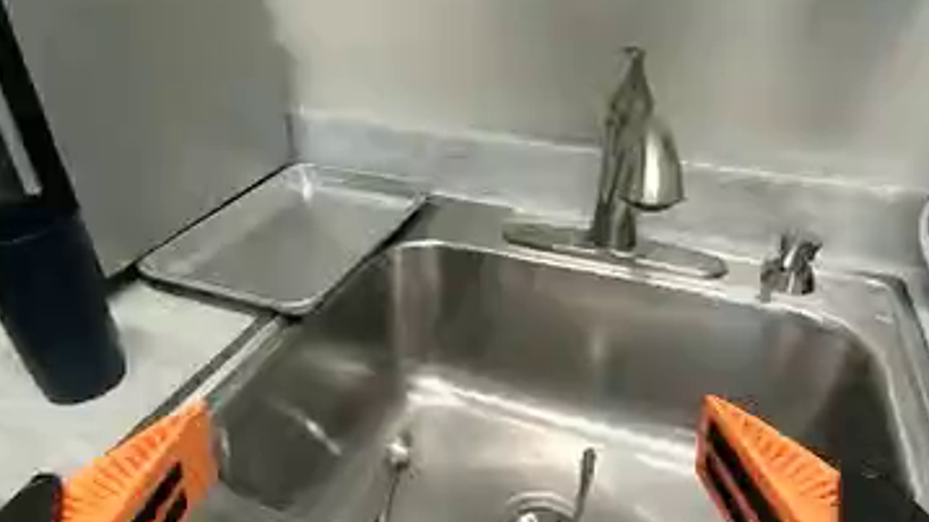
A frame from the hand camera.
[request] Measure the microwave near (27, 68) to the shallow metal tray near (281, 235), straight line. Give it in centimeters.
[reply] 32.4 centimeters.
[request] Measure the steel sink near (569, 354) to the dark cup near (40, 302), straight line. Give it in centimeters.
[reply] 55.1 centimeters.
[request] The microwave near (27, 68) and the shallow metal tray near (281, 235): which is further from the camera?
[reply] The shallow metal tray.
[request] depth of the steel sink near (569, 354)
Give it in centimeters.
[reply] 76.2 centimeters.
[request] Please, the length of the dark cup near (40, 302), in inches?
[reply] 7.1 inches.
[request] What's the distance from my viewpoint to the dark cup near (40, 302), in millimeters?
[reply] 477 millimeters.
